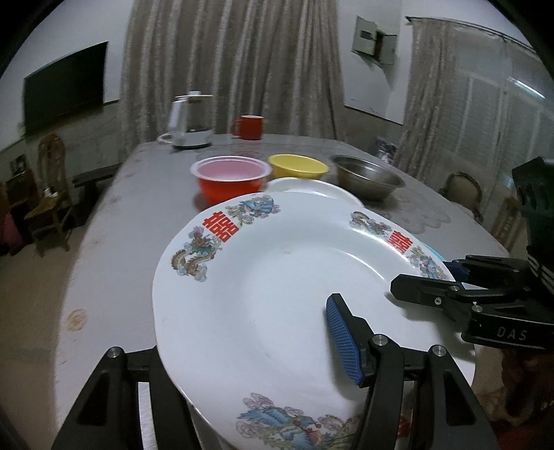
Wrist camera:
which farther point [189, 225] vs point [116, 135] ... point [116, 135]
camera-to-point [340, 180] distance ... 41.3 centimeters
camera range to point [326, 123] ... 174.2 centimeters
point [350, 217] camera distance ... 17.0 centimeters
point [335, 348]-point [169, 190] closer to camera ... point [335, 348]
